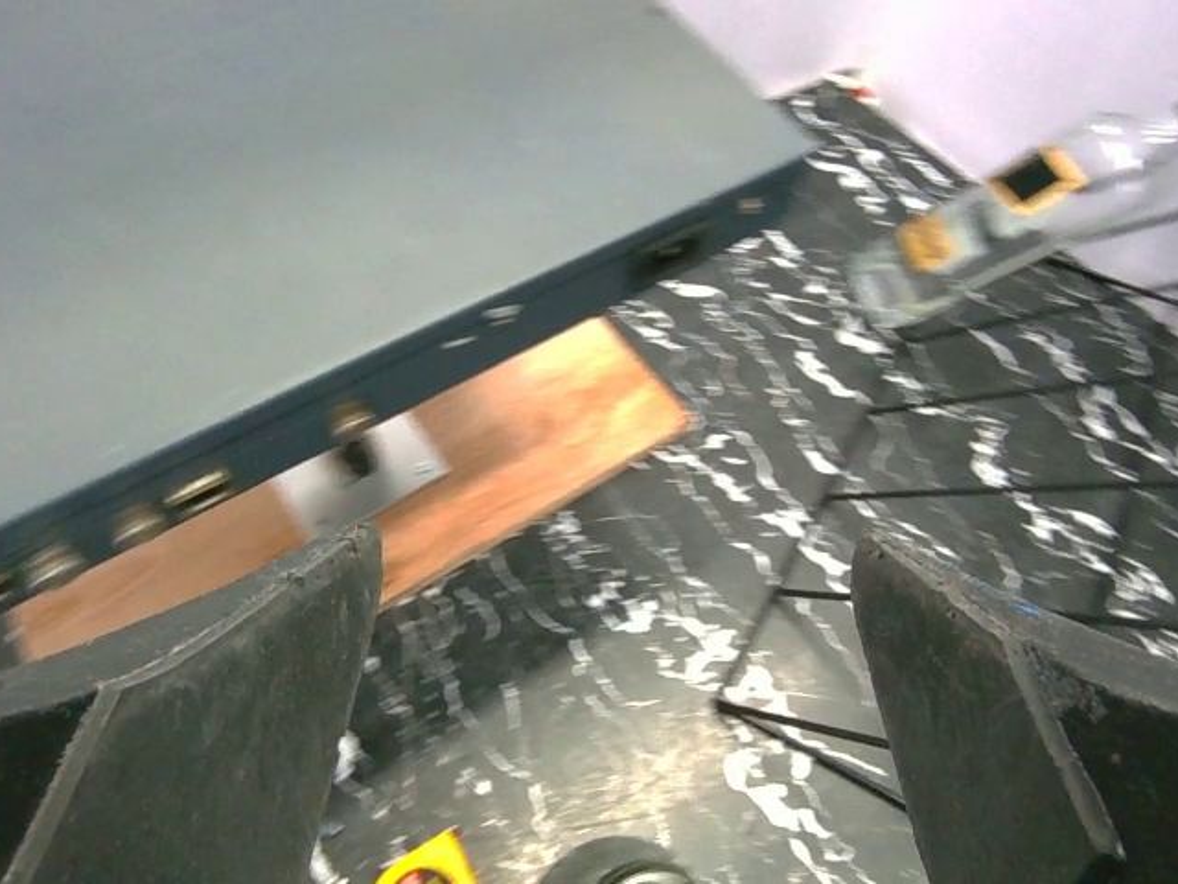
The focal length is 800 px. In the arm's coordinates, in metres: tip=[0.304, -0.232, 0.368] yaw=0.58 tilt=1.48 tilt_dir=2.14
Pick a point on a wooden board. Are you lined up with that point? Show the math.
Wooden board: at (562, 415)
Spot straight below the gripper: (586, 842)
Offset right in the image ≈ -0.025 m
Offset up in the image ≈ 0.282 m
Image right, in the arm's axes = (cos(yaw), sin(yaw)) = (cos(0.58), sin(0.58)) = (0.836, 0.548)
Image up, in the arm's axes = (-sin(yaw), cos(yaw)) = (-0.548, 0.836)
Move = offset right × image right + offset up × image up = -0.025 × (0.836, 0.548) + 0.282 × (-0.548, 0.836) = (-0.175, 0.222) m
New position = tip + move = (0.304, -0.232) + (-0.175, 0.222) = (0.129, -0.010) m
Length of the move = √((-0.175)² + 0.222²) = 0.283 m
Lined up (within 0.02 m)? 0.283 ≥ 0.02, so no
